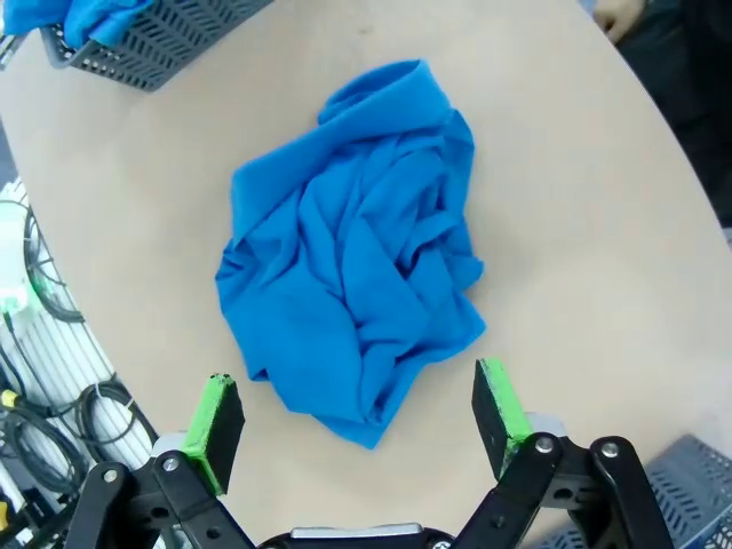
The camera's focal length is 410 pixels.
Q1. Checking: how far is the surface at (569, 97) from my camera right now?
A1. about 30.5 cm

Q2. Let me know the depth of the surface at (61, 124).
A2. about 36.1 cm

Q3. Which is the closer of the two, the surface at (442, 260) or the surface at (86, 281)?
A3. the surface at (442, 260)

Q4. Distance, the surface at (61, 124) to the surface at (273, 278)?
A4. about 34.0 cm

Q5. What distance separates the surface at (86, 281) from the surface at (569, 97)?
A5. about 50.4 cm

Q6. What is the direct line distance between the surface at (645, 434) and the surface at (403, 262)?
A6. about 30.2 cm

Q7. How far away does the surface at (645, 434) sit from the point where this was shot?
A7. about 32.9 cm

